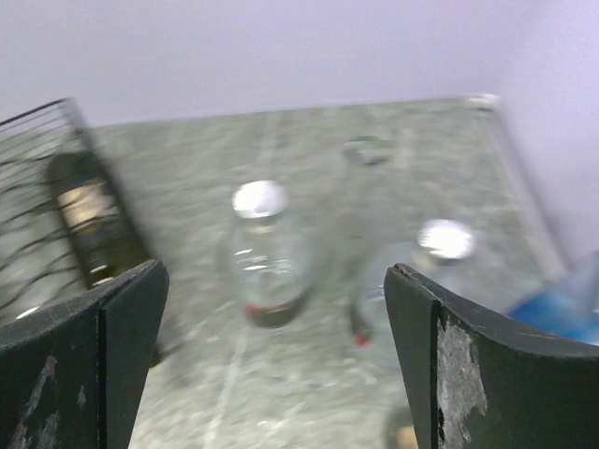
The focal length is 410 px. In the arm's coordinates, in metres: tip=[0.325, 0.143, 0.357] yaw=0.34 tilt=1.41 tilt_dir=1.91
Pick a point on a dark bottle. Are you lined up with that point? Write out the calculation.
Dark bottle: at (109, 245)
Spot straight below the gripper: (284, 400)
Gap right in the image ≈ -0.200 m
Gap up in the image ≈ 0.150 m
Image right, in the arm's axes = (cos(yaw), sin(yaw)) = (cos(0.34), sin(0.34)) = (0.943, 0.333)
Image up, in the arm's axes = (-sin(yaw), cos(yaw)) = (-0.333, 0.943)
Move = gap right · image right + gap up · image up = -0.200 · (0.943, 0.333) + 0.150 · (-0.333, 0.943) = (-0.239, 0.075) m
Target = tip + move = (0.325, 0.143) + (-0.239, 0.075) = (0.086, 0.218) m
Distance to move = √((-0.239)² + 0.075²) = 0.250 m
Lined up (within 0.02 m)? 0.250 ≥ 0.02, so no
